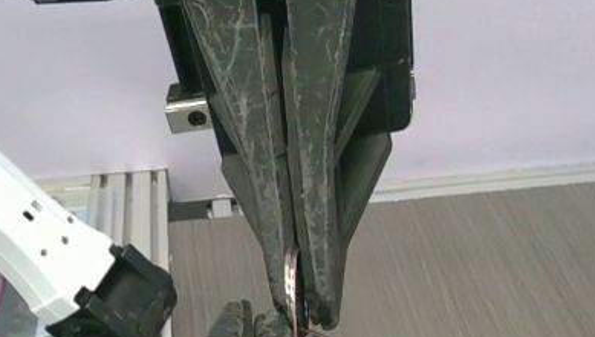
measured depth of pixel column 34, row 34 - 67.5 cm
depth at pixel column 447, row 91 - 80.0 cm
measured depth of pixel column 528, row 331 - 61.7 cm
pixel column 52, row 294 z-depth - 43.4 cm
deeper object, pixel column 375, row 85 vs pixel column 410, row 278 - Pixel column 410, row 278
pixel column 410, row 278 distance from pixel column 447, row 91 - 24.7 cm
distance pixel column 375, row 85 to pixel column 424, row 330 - 46.5 cm
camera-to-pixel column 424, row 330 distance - 61.5 cm
